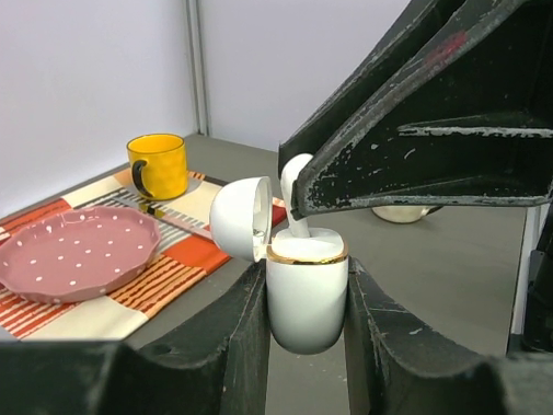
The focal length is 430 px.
1. Depth estimate for point [541, 83], please. Give it in mm. Return JSON.
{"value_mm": 120}
2. Figure out whether point [4, 149] or point [149, 41] is nearer the camera. Return JSON.
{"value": "point [4, 149]"}
3. Tell me the distance from the camera to point [306, 26]. Give it in mm. Return JSON.
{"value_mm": 818}
4. Tell me the distance from the camera to point [447, 264]. Give it in mm. Return JSON.
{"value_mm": 554}
5. How much distance separates the camera from point [430, 315], in mm? Return JSON.
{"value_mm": 471}
6. Say how far point [4, 149] is from point [430, 315]. Give it in mm. Return JSON.
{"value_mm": 662}
